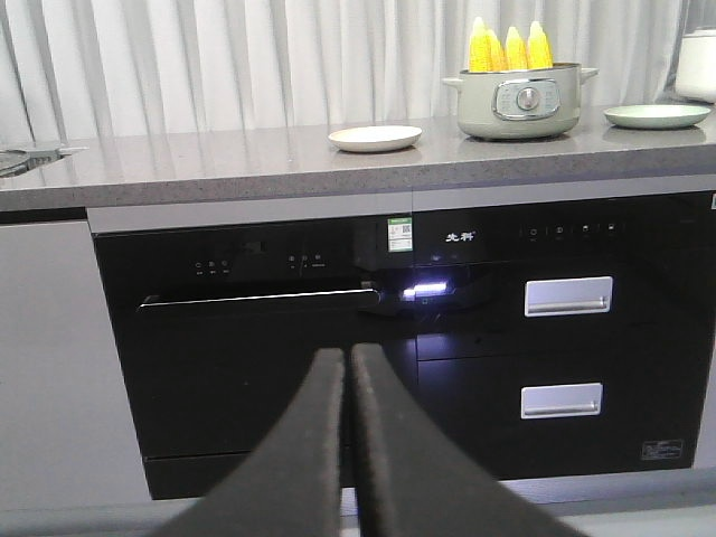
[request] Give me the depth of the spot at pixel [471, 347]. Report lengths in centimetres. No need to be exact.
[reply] It's about 111 centimeters away.
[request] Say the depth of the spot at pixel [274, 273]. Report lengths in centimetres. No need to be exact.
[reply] Its depth is about 105 centimeters.
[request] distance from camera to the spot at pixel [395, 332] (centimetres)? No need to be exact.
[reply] About 109 centimeters.
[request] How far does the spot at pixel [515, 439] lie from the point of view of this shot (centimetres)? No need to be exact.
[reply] Its depth is about 119 centimeters.
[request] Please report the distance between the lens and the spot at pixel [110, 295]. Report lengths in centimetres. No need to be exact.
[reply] Approximately 105 centimeters.
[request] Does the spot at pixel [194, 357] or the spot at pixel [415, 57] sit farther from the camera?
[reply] I think the spot at pixel [415, 57].
